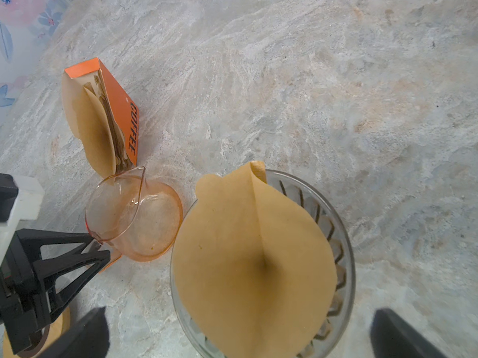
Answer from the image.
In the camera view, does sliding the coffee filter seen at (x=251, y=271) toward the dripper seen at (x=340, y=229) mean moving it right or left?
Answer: right
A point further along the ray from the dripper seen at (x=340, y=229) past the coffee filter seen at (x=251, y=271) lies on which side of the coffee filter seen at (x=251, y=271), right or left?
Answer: left
